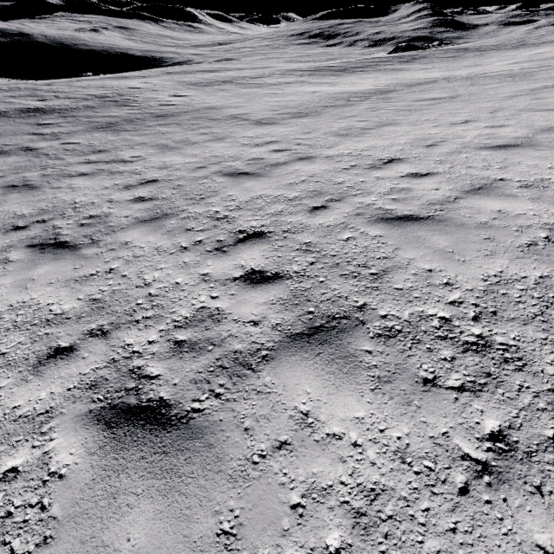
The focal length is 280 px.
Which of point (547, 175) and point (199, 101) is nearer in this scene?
point (547, 175)

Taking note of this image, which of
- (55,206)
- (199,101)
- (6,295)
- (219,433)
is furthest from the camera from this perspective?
(199,101)

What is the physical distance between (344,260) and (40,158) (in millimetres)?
10766

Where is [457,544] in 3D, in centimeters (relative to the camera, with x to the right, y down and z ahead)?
(100, 148, 153)

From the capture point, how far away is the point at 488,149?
6098 mm

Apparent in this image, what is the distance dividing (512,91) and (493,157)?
894 cm

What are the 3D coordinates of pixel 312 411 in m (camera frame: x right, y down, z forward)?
(0.27, 1.06, 2.17)

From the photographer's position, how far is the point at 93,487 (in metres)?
1.93

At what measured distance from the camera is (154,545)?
5.46 ft

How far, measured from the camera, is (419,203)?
453 centimetres

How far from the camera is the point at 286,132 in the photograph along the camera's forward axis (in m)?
9.62

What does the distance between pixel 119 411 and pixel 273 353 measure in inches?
55.2

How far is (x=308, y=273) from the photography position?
3490mm

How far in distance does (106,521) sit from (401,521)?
6.03 ft

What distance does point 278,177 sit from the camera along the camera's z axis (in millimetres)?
6363

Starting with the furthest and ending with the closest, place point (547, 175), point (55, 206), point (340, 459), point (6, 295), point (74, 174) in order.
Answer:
point (74, 174)
point (55, 206)
point (547, 175)
point (6, 295)
point (340, 459)

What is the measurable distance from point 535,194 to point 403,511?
499cm

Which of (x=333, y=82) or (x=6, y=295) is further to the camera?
(x=333, y=82)

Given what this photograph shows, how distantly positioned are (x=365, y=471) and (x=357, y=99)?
16460mm

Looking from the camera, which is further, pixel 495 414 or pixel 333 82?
pixel 333 82

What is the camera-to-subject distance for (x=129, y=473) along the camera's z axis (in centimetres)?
197

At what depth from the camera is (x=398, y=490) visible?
1734 millimetres

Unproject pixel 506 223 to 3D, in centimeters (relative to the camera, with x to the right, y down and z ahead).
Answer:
(314, -73, 378)
